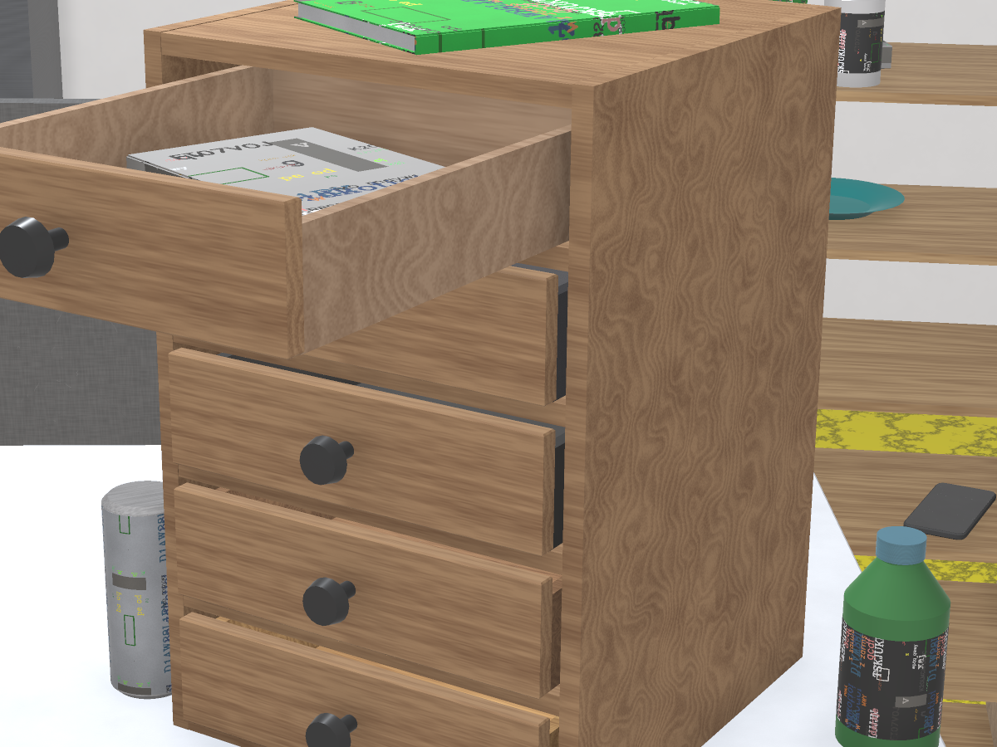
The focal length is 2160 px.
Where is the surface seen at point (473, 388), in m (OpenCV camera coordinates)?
(-0.014, 0.008, 1.152)

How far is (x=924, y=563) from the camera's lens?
1.314m

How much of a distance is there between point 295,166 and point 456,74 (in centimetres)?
10.4

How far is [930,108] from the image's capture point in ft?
13.867

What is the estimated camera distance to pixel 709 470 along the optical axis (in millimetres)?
1279

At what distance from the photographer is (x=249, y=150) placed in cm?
119.0

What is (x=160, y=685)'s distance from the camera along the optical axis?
139.0cm

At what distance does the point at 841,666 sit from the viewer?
1337 mm

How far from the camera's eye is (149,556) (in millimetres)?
1360

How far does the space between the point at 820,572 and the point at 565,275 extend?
37.2cm

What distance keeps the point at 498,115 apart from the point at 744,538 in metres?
0.319

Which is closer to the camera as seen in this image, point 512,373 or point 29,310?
point 512,373

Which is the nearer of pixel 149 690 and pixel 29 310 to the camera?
pixel 149 690

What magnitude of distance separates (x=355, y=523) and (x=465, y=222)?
426 mm

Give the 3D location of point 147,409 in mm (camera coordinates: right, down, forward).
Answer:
(-314, 32, 1929)

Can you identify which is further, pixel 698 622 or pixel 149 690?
pixel 149 690

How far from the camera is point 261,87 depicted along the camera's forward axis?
1278 mm
